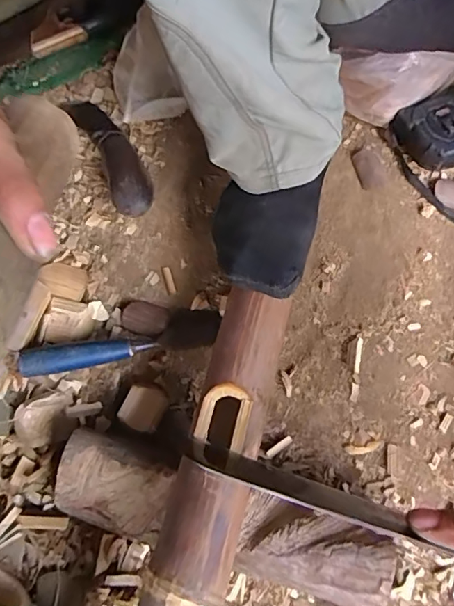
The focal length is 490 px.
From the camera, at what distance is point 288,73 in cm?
35.3

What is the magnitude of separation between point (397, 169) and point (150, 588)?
469 millimetres

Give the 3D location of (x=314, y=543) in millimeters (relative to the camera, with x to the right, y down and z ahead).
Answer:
(66, 180, 372)

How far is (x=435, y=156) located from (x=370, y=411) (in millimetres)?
280

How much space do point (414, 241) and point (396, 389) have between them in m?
0.16

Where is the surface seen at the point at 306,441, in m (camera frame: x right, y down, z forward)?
(0.072, 0.125, 0.449)

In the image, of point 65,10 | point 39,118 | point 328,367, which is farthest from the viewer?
point 65,10

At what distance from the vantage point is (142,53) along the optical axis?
55.6cm

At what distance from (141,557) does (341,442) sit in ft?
0.65

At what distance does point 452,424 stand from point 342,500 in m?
0.17

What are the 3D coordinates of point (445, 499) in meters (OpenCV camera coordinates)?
(0.187, 0.168, 0.425)

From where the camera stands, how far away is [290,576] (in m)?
0.37

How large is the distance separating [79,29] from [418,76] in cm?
40.6

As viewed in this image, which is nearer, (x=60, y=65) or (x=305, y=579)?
(x=305, y=579)

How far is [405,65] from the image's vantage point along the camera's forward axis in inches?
18.79

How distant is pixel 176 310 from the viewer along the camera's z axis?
493 millimetres

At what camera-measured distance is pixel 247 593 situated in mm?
414

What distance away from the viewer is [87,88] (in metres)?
0.60

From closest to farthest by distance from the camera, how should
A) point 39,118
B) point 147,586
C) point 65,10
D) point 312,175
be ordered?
point 39,118, point 147,586, point 312,175, point 65,10

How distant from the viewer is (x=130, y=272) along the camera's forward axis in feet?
1.68

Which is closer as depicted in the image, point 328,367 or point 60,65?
point 328,367

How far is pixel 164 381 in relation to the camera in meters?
0.47

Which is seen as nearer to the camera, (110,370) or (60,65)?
(110,370)
